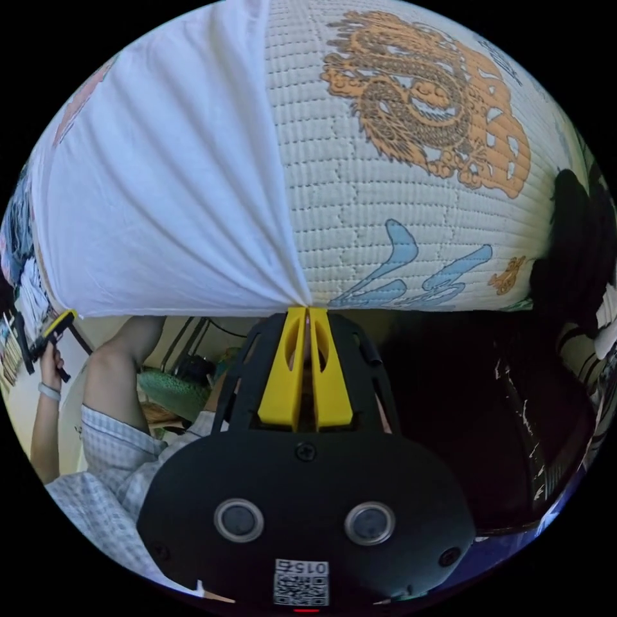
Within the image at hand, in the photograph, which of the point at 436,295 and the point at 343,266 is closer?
the point at 343,266

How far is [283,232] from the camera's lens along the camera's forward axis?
0.305 feet

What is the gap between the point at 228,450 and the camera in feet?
0.139

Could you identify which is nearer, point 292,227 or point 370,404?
point 370,404

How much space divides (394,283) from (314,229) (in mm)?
64

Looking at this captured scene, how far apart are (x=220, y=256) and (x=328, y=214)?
7.0 centimetres

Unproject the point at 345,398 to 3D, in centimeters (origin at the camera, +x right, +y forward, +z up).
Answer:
(1.4, 6.5, -3.3)

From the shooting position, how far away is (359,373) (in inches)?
2.92

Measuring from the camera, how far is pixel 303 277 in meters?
0.112

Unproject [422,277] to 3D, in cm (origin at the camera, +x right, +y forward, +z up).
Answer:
(7.7, 10.9, 2.5)

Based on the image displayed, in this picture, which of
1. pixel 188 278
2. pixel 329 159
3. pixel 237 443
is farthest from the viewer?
pixel 188 278

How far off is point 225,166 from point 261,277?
2.72 inches

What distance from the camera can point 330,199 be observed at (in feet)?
0.266

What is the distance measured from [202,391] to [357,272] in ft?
1.075

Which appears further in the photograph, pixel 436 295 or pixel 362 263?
pixel 436 295

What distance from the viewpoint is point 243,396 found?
64mm

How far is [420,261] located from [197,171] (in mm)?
143

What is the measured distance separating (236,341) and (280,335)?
0.791m

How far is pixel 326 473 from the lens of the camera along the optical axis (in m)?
0.038

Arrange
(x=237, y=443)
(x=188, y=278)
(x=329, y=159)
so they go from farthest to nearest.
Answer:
(x=188, y=278) → (x=329, y=159) → (x=237, y=443)

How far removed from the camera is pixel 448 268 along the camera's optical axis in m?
0.104

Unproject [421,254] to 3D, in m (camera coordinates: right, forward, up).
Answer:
(0.069, 0.097, 0.037)

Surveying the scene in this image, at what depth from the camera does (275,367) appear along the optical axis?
0.077 metres
